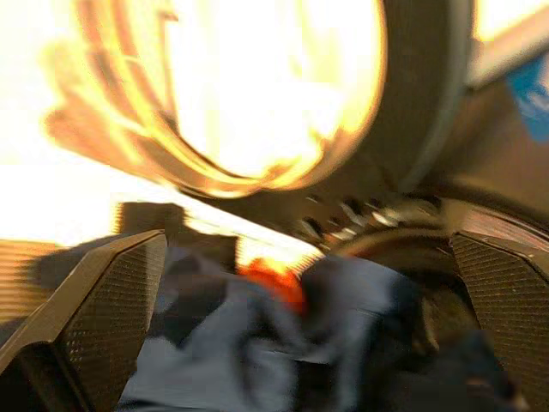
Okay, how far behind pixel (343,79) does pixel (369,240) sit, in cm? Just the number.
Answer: 11.9
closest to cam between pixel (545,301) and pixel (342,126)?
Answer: pixel (545,301)
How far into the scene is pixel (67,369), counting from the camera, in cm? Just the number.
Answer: 6.1
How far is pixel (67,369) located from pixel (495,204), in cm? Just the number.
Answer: 32.3
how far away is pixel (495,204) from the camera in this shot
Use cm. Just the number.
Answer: 28.6
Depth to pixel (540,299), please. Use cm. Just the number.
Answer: 7.8
